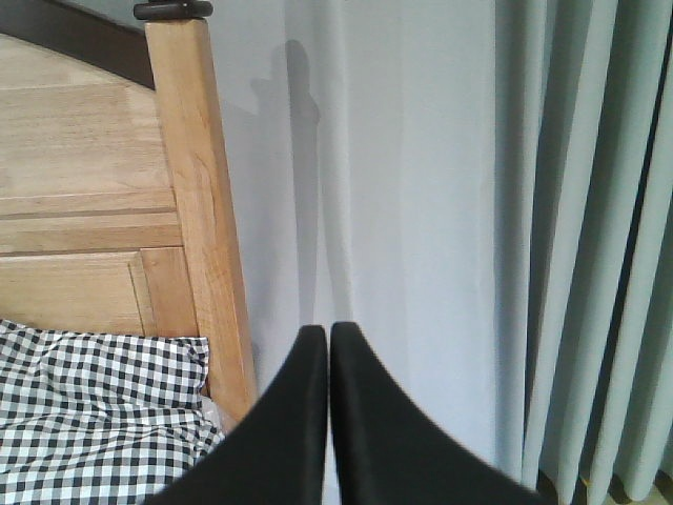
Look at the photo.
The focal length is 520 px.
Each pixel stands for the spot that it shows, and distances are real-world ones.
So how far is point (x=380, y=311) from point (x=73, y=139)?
49.8 centimeters
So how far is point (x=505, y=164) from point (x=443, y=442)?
83.4 centimeters
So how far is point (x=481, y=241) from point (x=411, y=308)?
15.4 centimeters
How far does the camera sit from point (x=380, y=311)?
82.0 centimeters
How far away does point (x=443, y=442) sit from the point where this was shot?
7.3 centimeters
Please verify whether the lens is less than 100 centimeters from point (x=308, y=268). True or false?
true
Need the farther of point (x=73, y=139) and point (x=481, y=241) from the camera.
point (x=481, y=241)
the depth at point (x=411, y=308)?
84.4 centimeters
